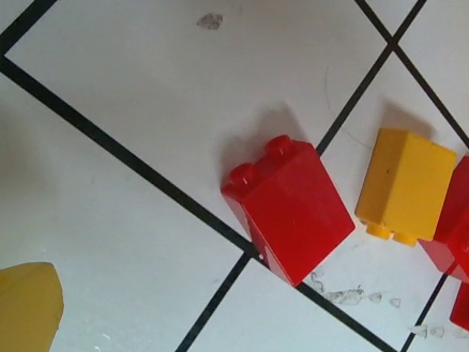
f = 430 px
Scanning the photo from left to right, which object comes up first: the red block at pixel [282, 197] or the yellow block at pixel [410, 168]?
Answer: the red block
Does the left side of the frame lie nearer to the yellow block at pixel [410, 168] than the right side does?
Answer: no
